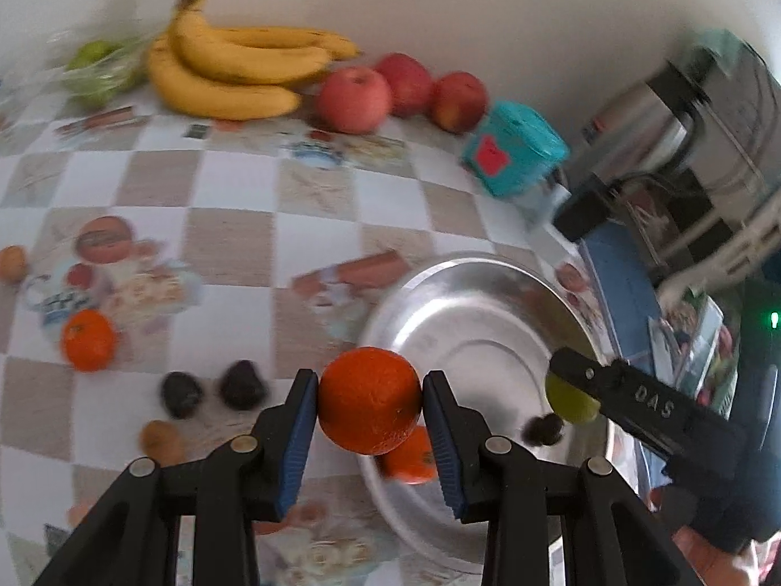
> what depth is the round tangerine at [371, 398] at
Options: 108mm | 199mm
108mm
> Need to know the nearer one: the round stainless-steel bowl at [478, 319] or the small dark round fruit at [182, 393].
Options: the small dark round fruit | the round stainless-steel bowl
the small dark round fruit
> the round tangerine at [371, 398] broader than 20mm
Options: No | Yes
Yes
